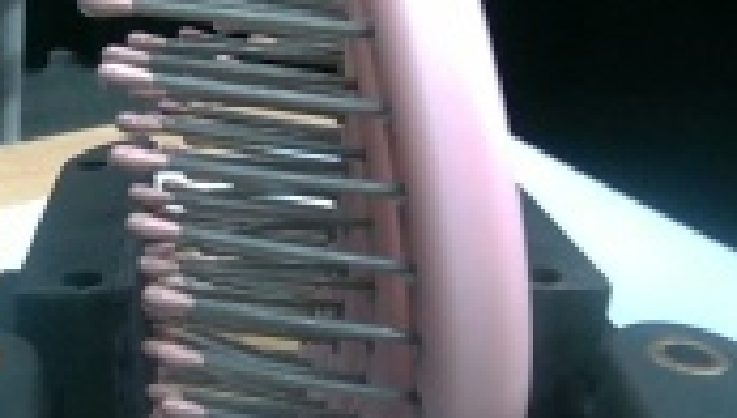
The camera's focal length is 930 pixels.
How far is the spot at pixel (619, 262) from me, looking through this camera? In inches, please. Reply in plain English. Along the camera's viewing axis, the spot at pixel (619, 262) is 22.4 in out.
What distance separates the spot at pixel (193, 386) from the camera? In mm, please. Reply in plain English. The z-distance from the camera to the spot at pixel (193, 386) is 84 mm.
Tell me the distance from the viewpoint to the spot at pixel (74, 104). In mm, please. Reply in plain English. In this image, the depth of the spot at pixel (74, 104) is roughly 2152 mm.
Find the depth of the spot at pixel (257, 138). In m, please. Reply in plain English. The estimated depth of the spot at pixel (257, 138) from the camera is 0.090 m.
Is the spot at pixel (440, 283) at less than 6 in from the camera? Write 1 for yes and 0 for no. 1
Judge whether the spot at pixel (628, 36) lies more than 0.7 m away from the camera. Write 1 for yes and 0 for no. 1
